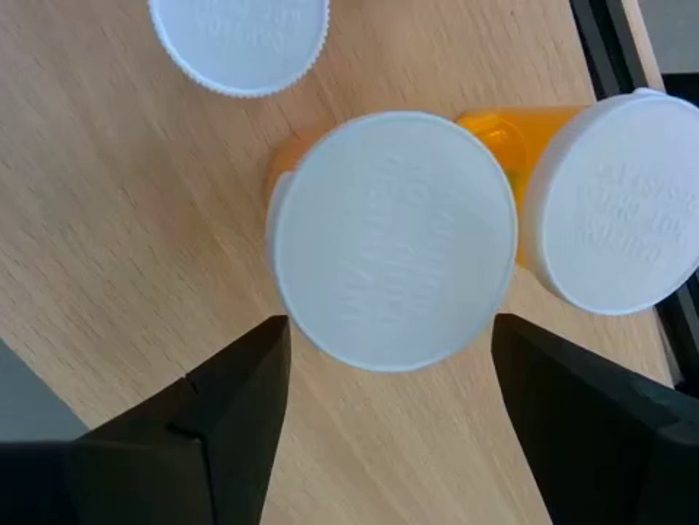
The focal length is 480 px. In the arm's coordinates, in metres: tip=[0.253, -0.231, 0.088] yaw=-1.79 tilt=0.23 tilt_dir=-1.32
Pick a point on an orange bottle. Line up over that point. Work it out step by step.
Orange bottle: pixel (398, 241)
Going straight down, the gripper lands at: (359, 280)
Offset right in the image ~ -0.008 m (measured in the arm's xy plane; from this camera angle, the point appears right of the landing spot)
Offset up in the image ~ 0.028 m
Image right, in the arm's axes = (cos(yaw), sin(yaw)) = (cos(-1.79), sin(-1.79)) = (-0.217, -0.976)
Image up, in the arm's axes = (-sin(yaw), cos(yaw)) = (0.976, -0.217)
Move = offset right * image right + offset up * image up = -0.008 * (-0.217, -0.976) + 0.028 * (0.976, -0.217) = (0.029, 0.002) m
New position = tip + move = (0.253, -0.231) + (0.029, 0.002) = (0.282, -0.229) m
Length of the move = sqrt(0.029**2 + 0.002**2) = 0.029 m
Lined up before moving (within 0.02 m)? 0.029 >= 0.02, so no
